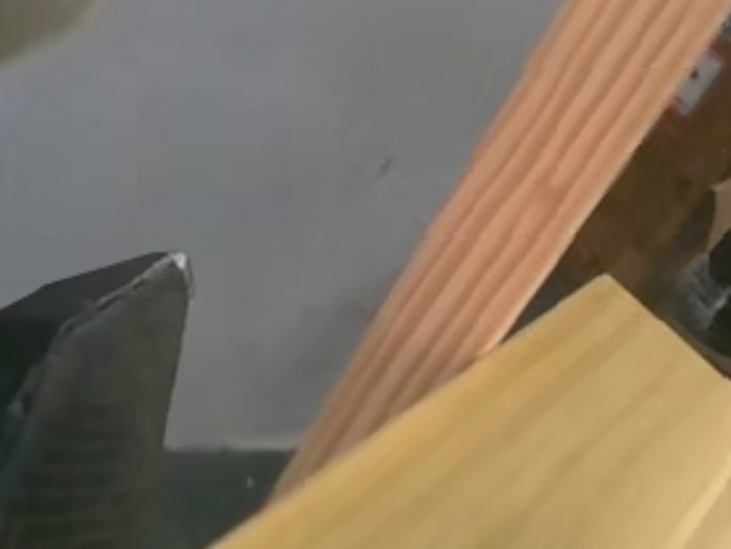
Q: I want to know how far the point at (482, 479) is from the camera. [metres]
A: 0.326 m.
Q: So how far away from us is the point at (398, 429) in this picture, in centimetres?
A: 32.6 cm.
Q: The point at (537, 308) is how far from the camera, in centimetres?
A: 41.3 cm.
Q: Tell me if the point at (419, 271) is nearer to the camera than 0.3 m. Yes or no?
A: No.
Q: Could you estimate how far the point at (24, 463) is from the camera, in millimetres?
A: 69 mm.
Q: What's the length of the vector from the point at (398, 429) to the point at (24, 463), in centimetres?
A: 26.1 cm.
